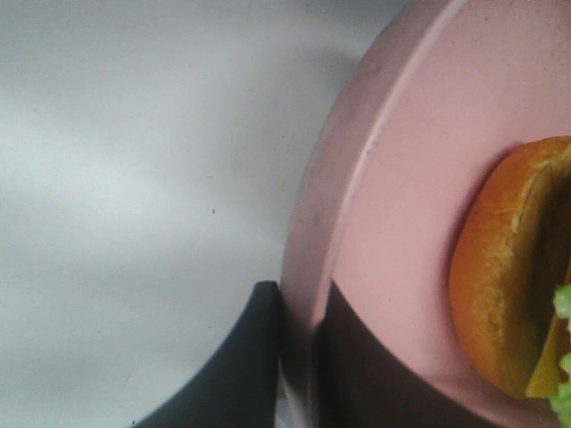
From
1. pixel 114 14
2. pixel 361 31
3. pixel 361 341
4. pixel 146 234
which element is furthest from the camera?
pixel 361 31

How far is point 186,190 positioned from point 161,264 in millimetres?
41

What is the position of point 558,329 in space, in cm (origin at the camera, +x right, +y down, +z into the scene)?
(8.1, 3.9, 13.3)

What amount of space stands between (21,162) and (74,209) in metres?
0.03

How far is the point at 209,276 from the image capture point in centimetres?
24.8

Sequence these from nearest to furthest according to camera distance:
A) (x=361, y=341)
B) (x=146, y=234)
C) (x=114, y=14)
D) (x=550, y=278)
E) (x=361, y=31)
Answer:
(x=361, y=341)
(x=550, y=278)
(x=114, y=14)
(x=146, y=234)
(x=361, y=31)

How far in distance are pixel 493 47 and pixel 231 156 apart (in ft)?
0.45

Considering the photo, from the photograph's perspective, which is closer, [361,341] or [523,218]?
[361,341]

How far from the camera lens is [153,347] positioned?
9.49 inches

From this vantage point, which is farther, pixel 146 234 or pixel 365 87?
pixel 146 234

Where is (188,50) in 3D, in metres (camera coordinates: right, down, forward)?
(-0.045, -0.068, 0.206)

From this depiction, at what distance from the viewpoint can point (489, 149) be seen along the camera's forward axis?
152 mm

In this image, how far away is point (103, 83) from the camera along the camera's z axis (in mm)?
190

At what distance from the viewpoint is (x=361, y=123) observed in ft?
0.29

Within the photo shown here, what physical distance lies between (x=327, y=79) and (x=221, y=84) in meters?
0.07

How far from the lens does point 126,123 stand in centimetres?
20.0

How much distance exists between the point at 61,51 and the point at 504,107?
16.6cm

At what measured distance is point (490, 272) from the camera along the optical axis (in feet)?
0.47

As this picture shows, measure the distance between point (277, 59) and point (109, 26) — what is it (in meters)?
0.08

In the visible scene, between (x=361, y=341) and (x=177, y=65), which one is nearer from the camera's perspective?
(x=361, y=341)

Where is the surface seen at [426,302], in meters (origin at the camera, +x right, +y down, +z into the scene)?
(0.048, 0.036, 0.154)

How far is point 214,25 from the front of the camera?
0.21 meters

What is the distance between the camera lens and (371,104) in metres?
0.09
